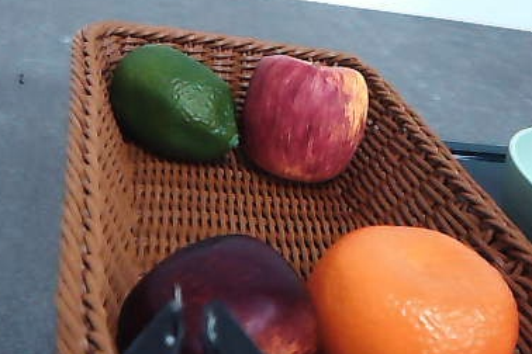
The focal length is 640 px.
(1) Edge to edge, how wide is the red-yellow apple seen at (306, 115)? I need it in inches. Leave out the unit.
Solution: 2.7
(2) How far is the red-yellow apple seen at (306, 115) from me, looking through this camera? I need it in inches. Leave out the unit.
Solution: 13.4
